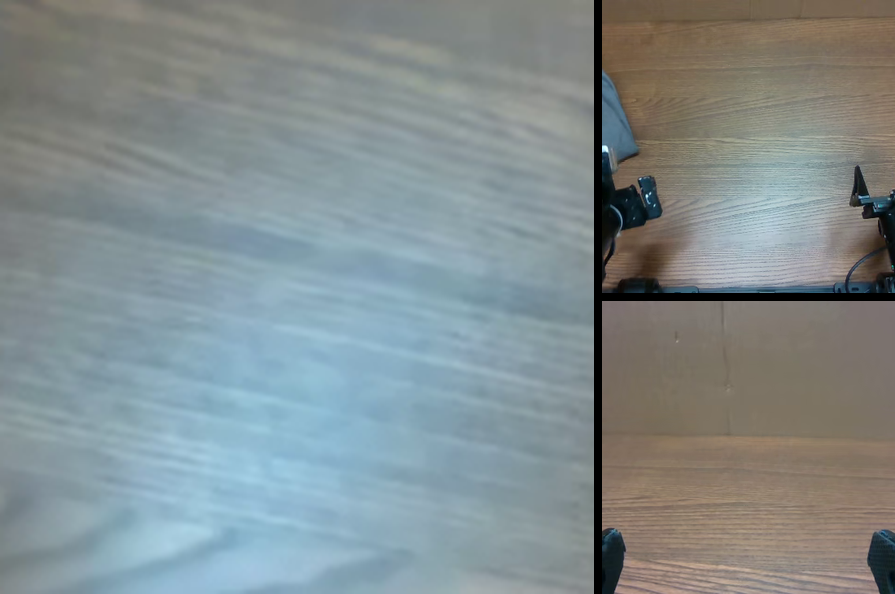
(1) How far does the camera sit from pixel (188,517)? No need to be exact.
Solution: about 35 centimeters
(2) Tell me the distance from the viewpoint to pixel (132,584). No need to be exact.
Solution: about 35 centimeters
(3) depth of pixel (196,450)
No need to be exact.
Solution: about 36 centimeters
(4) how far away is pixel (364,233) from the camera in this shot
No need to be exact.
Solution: about 38 centimeters
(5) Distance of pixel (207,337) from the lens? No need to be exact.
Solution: about 37 centimeters
